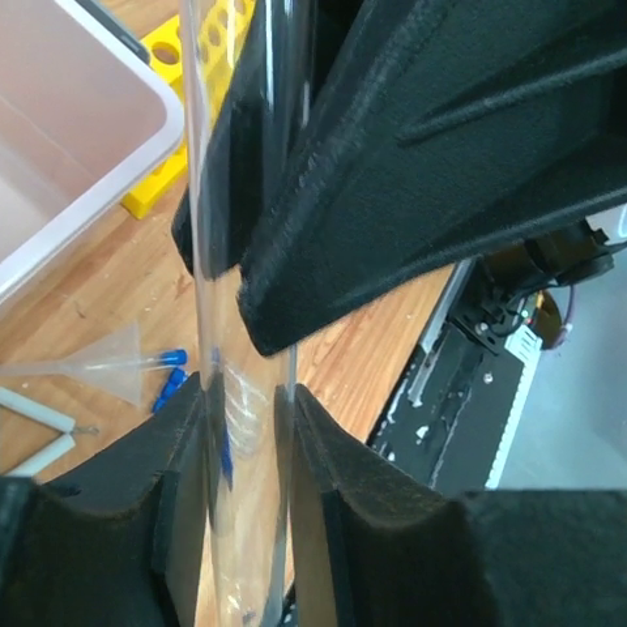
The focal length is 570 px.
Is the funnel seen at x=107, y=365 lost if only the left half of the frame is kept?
No
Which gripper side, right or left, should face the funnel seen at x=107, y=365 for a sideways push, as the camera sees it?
Left
